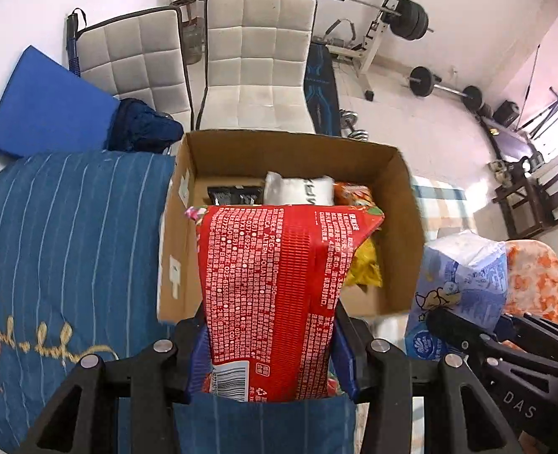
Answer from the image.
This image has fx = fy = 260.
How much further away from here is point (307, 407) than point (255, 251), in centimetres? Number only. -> 22.9
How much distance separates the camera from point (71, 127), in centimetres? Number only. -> 51.3
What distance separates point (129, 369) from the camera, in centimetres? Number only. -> 6.6
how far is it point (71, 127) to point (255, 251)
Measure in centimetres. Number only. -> 77.9
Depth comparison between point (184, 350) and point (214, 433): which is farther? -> point (214, 433)
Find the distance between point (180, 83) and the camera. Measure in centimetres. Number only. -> 74.1
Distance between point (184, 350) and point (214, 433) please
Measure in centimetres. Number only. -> 34.1
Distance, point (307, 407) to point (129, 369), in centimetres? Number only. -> 34.9
